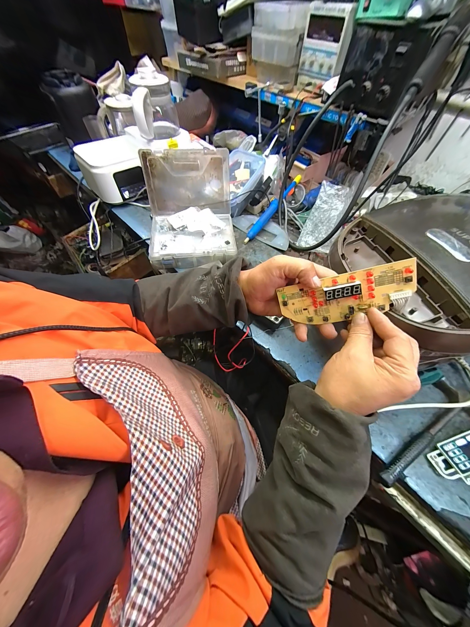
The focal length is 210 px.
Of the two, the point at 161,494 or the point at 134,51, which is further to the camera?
the point at 134,51

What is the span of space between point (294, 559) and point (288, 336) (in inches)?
13.34

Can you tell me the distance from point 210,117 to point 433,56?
73.7cm

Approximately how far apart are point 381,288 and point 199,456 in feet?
0.944

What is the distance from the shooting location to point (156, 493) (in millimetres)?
171

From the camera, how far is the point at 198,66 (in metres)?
0.742

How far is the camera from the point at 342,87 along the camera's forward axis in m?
0.511

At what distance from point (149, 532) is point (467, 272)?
1.402ft

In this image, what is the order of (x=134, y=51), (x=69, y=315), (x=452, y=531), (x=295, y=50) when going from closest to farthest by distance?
(x=69, y=315) → (x=452, y=531) → (x=295, y=50) → (x=134, y=51)

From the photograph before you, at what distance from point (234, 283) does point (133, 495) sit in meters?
0.229

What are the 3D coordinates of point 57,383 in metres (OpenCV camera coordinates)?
(-0.156, 0.062, 0.180)

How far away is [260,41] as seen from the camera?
622mm

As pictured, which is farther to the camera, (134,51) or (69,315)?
(134,51)

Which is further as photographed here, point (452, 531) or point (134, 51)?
point (134, 51)

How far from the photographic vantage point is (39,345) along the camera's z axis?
191 mm

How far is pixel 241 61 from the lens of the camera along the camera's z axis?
729mm

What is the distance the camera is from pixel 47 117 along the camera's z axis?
104.1 cm

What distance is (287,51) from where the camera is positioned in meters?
0.594

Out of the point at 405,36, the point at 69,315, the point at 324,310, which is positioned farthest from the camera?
the point at 405,36

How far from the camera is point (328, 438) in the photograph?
213mm

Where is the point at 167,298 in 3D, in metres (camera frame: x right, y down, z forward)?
(-0.113, -0.024, 0.344)

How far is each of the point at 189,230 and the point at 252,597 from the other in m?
0.655

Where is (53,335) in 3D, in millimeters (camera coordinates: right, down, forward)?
(-180, 22, 204)
